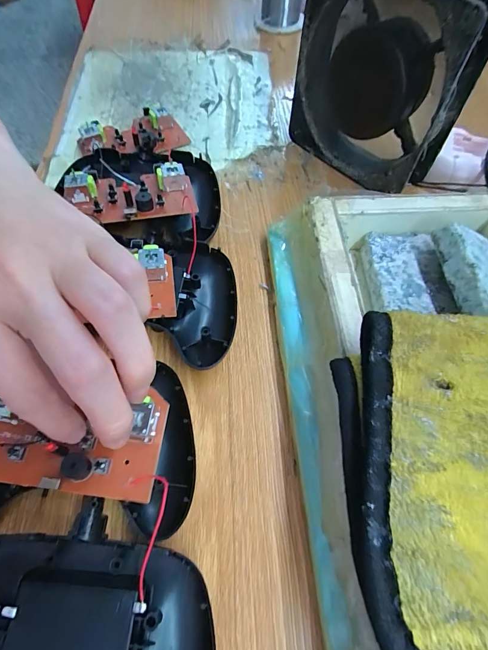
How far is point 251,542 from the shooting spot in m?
0.168

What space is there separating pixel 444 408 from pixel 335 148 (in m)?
0.253

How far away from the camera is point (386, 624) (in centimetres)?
10.8

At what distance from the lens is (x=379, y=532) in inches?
4.77

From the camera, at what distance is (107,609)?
0.141 m

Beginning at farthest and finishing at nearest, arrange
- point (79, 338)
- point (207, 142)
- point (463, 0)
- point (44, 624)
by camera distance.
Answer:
point (207, 142), point (463, 0), point (44, 624), point (79, 338)

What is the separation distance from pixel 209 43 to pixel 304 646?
1.810 feet

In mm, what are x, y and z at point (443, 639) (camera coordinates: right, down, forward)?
(61, 97, 107)

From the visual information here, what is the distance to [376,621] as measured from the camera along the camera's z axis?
4.34 inches

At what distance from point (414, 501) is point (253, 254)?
18.6cm

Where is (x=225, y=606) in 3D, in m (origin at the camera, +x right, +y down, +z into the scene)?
(-0.009, 0.128, 0.153)

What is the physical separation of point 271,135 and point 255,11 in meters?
0.228

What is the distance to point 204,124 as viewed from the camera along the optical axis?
1.121 ft

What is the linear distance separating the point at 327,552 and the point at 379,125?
0.298 meters

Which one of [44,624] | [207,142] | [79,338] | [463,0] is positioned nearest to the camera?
[79,338]

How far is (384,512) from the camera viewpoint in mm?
125

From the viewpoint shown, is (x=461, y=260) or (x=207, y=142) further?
(x=207, y=142)

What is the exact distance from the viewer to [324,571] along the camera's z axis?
0.153 metres

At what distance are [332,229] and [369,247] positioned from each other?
0.107 feet

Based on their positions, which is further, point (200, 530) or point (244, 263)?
point (244, 263)

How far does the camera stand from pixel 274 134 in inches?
13.24

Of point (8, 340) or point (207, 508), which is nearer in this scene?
point (8, 340)

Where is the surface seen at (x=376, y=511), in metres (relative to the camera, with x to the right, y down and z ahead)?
(0.047, 0.066, 0.124)
